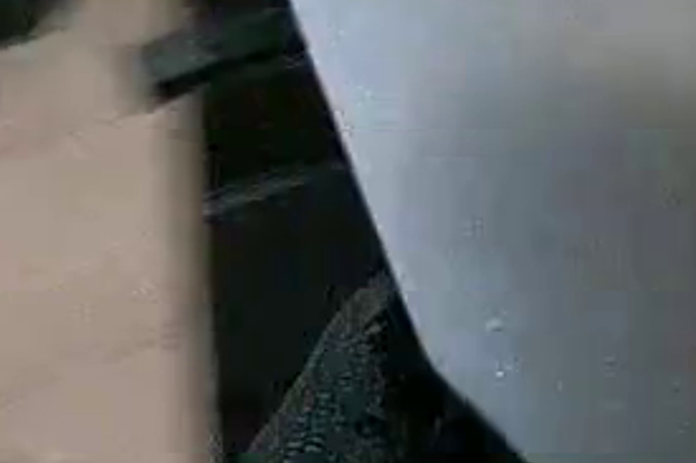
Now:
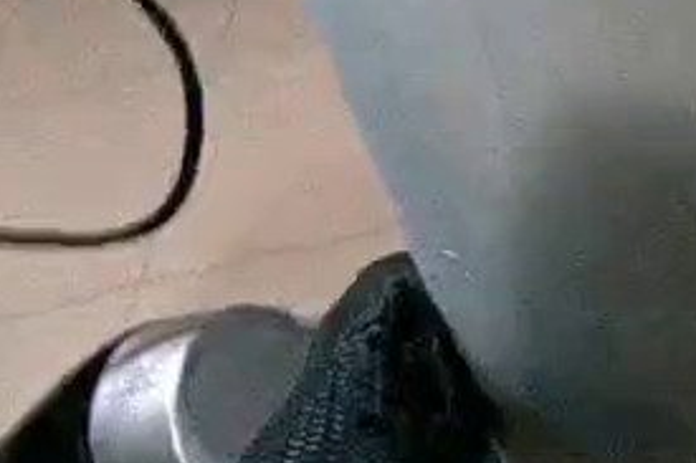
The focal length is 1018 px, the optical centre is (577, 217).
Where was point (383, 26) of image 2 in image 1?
on the gripper
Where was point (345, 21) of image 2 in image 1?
on the gripper
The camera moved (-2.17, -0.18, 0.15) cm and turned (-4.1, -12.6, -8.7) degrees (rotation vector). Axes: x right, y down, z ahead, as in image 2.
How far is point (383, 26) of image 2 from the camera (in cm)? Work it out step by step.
Match in image 1: it moves with the camera, so can't triangulate
Estimated depth ~ 6.7 cm
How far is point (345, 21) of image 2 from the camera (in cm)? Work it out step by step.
Match in image 1: it moves with the camera, so can't triangulate
Estimated depth ~ 6.8 cm
